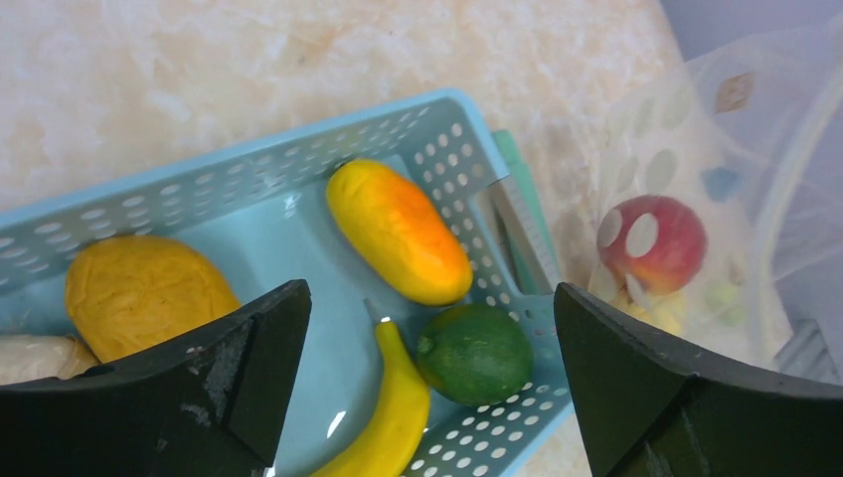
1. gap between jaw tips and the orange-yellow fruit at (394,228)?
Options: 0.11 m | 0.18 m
0.11 m
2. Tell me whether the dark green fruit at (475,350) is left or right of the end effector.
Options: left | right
right
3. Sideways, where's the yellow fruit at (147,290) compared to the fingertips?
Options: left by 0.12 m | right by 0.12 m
left by 0.12 m
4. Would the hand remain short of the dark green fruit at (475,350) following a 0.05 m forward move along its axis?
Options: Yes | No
No
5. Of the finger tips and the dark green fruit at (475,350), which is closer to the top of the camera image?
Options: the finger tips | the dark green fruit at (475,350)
the finger tips
